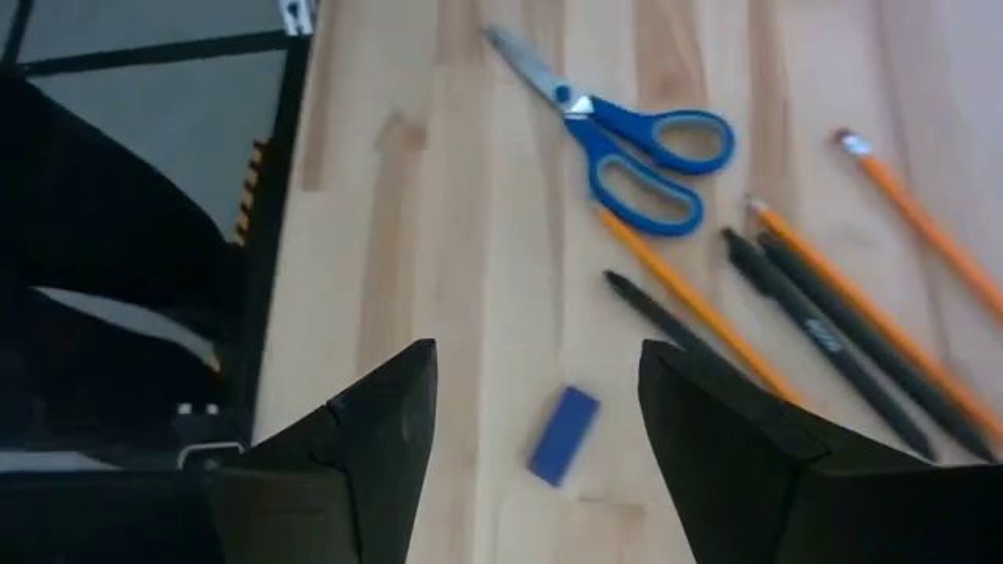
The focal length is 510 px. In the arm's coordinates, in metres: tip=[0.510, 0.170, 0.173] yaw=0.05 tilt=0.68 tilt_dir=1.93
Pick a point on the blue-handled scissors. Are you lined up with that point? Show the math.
Blue-handled scissors: pixel (618, 119)
Spot straight below the gripper: (599, 403)
Offset right in the picture ~ 0.021 m
Offset up in the picture ~ 0.162 m
Picture right, in the arm's axes = (cos(yaw), sin(yaw)) = (cos(0.05), sin(0.05)) = (0.999, 0.050)
Picture up, in the arm's axes = (-sin(yaw), cos(yaw)) = (-0.050, 0.999)
Move = offset right * picture right + offset up * picture up = 0.021 * (0.999, 0.050) + 0.162 * (-0.050, 0.999) = (0.013, 0.163) m
Target = tip + move = (0.510, 0.170) + (0.013, 0.163) = (0.523, 0.333) m
Distance to move = sqrt(0.013**2 + 0.163**2) = 0.164 m
Lined up (within 0.02 m)? 0.164 >= 0.02, so no
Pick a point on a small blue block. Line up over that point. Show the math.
Small blue block: pixel (563, 434)
Spot straight below the gripper: (599, 403)
Offset right in the picture ~ -0.020 m
Offset up in the picture ~ -0.015 m
Picture right, in the arm's axes = (cos(yaw), sin(yaw)) = (cos(0.05), sin(0.05)) = (0.999, 0.050)
Picture up, in the arm's axes = (-sin(yaw), cos(yaw)) = (-0.050, 0.999)
Move = offset right * picture right + offset up * picture up = -0.020 * (0.999, 0.050) + (-0.015) * (-0.050, 0.999) = (-0.019, -0.016) m
Target = tip + move = (0.510, 0.170) + (-0.019, -0.016) = (0.491, 0.154) m
Distance to move = sqrt((-0.019)**2 + (-0.016)**2) = 0.025 m
Already lined up (within 0.02 m)? 0.025 >= 0.02, so no
